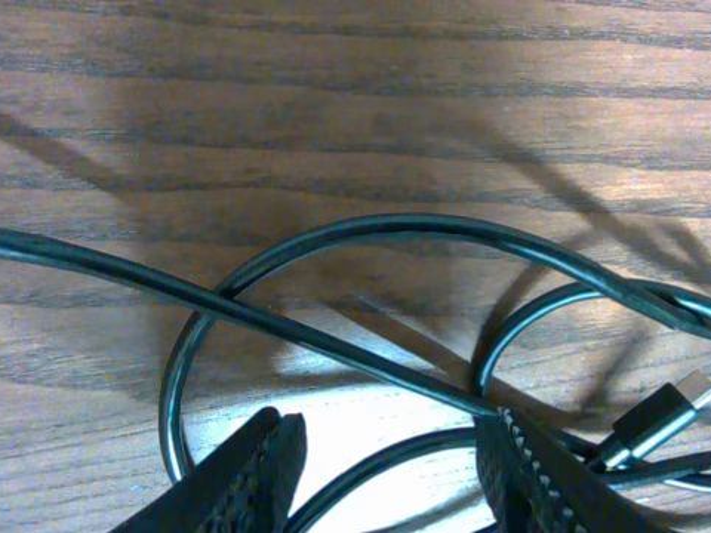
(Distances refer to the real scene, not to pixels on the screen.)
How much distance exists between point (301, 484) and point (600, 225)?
99 mm

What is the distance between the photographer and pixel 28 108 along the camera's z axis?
98 millimetres

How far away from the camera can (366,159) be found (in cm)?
10.7

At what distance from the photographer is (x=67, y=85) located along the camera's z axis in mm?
98

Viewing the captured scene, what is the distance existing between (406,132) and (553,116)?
0.036 m

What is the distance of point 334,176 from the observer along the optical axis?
10.7 centimetres

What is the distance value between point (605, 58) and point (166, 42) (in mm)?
97

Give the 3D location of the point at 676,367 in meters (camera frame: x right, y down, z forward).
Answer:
(0.090, 0.029, 0.127)

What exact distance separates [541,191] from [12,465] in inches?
5.33

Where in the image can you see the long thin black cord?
(434, 227)

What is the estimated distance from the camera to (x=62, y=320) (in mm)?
107

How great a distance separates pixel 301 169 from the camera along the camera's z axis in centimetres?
10.6

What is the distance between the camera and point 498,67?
0.106 meters

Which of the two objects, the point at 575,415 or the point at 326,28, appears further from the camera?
the point at 575,415

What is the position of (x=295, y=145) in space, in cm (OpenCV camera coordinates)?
(-1.3, -2.6, 10.5)

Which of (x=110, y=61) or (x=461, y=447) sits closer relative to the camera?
(x=110, y=61)

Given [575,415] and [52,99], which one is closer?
[52,99]

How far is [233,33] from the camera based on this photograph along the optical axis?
0.099 metres
